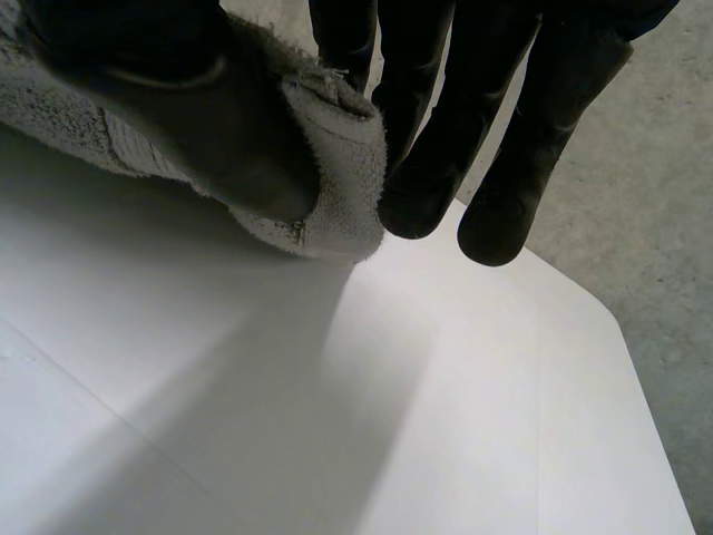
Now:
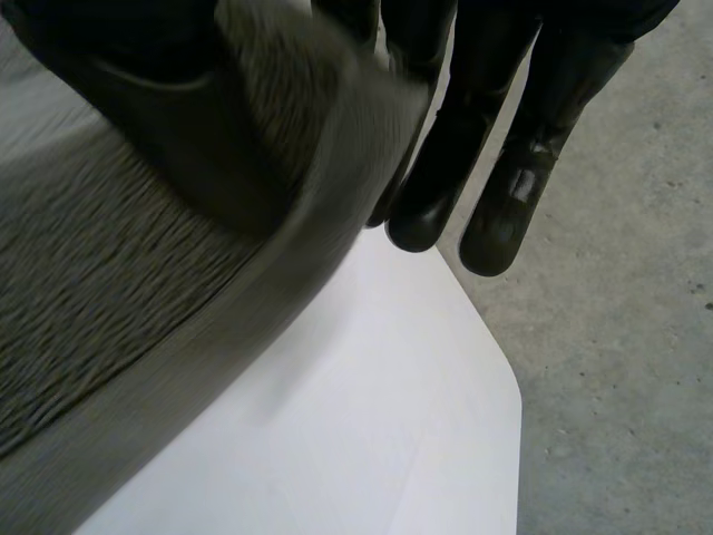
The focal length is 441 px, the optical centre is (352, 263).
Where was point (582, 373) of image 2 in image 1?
[660, 280]
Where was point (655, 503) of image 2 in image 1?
out of view
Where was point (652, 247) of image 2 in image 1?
[669, 153]
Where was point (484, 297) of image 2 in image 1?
[547, 248]
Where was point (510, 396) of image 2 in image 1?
[604, 318]
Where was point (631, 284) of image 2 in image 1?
[666, 189]
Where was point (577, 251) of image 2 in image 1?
[608, 180]
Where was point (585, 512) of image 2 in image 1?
out of view
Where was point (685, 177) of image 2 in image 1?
[669, 88]
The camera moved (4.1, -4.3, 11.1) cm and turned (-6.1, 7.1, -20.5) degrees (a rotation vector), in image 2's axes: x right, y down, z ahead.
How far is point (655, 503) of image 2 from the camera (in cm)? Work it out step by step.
Match in image 1: out of view, so can't triangulate
Depth by eye ≈ 52.5 cm
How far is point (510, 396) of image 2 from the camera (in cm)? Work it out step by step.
Match in image 1: (604, 318)
Lens distortion: small
Corrected for the turn = (604, 318) rotated by (6.1, -7.1, 20.5) degrees = (510, 339)
Disparity in y = 339 - 396 = -57 px
Pixels from centre = 339 - 263 = 76 px
Depth = (focal length × move down - pixels from centre × move ahead) / disparity = (441 × (-4.3) - 76 × 11.1) / (-57) = (-1896.3 - 843.6) / (-57) = -2739.9 / (-57) = 48.1 cm
